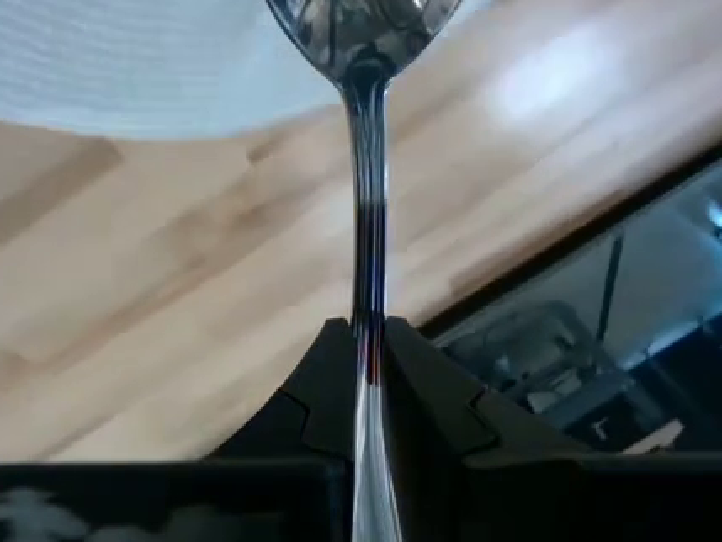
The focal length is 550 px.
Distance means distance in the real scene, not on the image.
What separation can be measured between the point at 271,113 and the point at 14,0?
112 mm

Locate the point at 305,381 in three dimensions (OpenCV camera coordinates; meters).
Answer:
(-0.008, 0.015, 0.078)

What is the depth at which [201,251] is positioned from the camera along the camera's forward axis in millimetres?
306

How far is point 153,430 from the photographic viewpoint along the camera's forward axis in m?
0.425

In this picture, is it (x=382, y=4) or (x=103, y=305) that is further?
(x=103, y=305)

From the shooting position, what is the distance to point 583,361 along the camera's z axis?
3.516 m

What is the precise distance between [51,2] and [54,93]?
3.5cm

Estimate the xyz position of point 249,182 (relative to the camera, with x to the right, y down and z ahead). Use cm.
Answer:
(-5.9, -4.7, 28.6)

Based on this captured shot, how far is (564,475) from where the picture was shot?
42 millimetres

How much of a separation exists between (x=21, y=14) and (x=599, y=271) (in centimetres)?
312.9

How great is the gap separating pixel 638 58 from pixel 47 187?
1.179 ft

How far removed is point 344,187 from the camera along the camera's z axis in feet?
1.057

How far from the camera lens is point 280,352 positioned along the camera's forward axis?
428mm

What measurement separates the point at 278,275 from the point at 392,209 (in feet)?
0.282

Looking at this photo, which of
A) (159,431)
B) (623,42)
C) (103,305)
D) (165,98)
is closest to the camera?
(165,98)

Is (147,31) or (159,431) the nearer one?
(147,31)

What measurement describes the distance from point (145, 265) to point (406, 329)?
230 mm

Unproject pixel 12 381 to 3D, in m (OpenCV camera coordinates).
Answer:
(-0.206, 0.065, 0.310)

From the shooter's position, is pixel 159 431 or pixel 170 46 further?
pixel 159 431

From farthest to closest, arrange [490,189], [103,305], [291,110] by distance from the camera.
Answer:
[490,189] → [103,305] → [291,110]

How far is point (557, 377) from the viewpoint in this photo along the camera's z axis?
3513mm

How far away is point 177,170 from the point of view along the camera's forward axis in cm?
25.8

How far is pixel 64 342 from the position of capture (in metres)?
0.308
